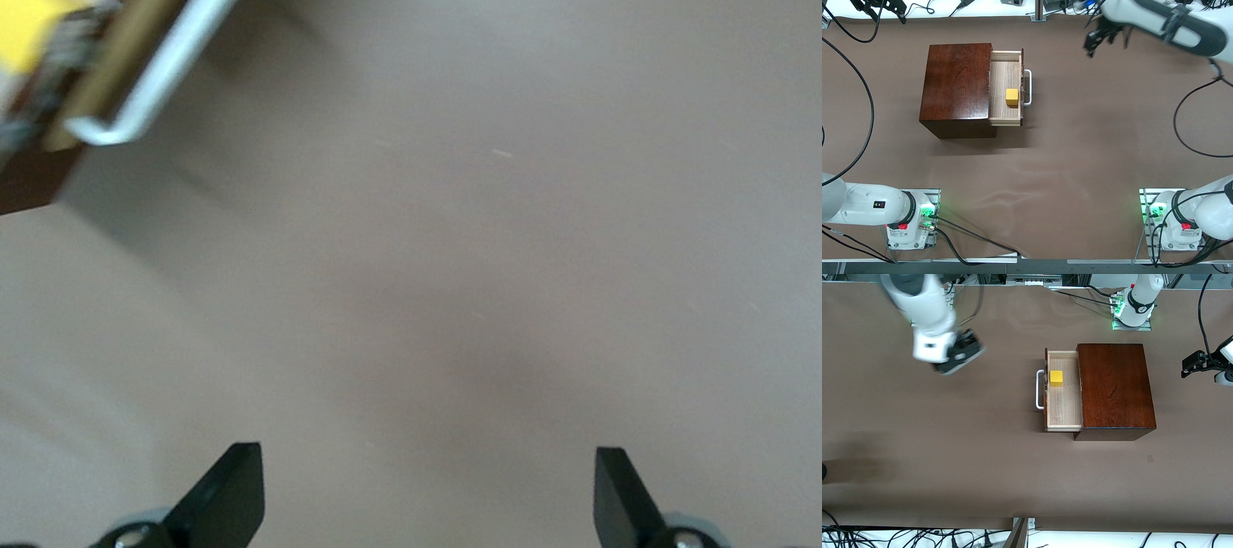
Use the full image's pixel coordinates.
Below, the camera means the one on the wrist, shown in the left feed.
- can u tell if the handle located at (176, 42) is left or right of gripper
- left
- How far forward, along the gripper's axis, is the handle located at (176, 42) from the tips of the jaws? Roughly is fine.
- 0.20 metres
